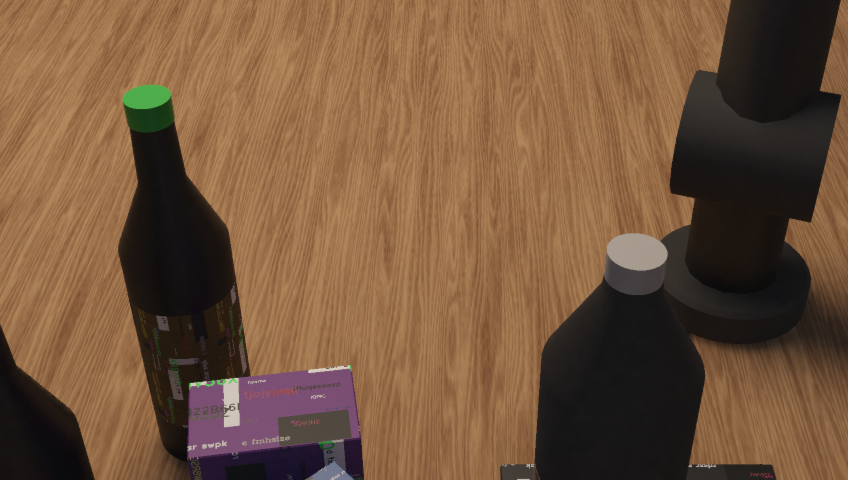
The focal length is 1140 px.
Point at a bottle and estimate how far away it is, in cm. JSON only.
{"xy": [176, 271], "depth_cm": 75.4}
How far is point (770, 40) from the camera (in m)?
0.841
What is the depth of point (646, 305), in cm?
56.9
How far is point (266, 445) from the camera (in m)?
0.661
